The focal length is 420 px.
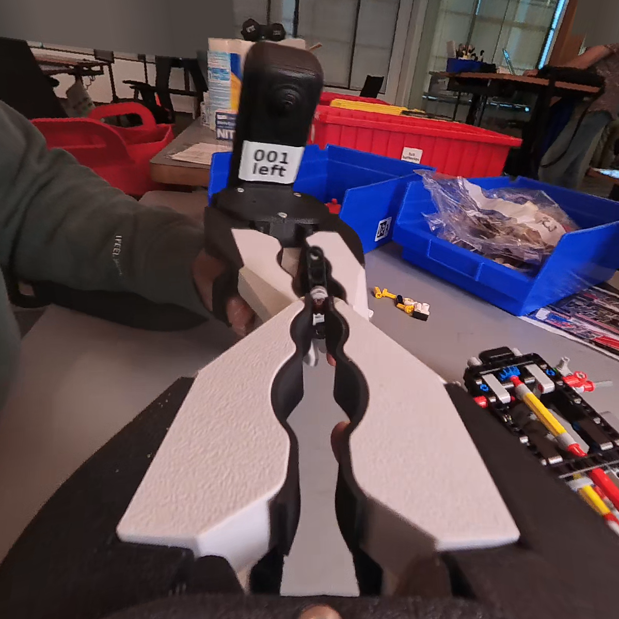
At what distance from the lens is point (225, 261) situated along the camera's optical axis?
22.3 cm

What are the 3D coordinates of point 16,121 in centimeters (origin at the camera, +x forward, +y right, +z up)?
(37.3, -24.4, 15.5)

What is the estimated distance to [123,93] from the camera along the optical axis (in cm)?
478.5

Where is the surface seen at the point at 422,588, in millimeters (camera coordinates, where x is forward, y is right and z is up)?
(53, 16, -38)

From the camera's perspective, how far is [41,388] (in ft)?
0.960

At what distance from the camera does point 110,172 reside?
894 millimetres

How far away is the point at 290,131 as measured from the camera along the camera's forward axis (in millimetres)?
267

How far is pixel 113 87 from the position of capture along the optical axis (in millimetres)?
4424

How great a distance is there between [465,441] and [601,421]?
8.38 inches

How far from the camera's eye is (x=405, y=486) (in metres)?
0.069

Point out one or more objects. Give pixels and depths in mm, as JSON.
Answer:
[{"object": "instruction booklet", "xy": [615, 327], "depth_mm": 472}]

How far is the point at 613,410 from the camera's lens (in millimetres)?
334
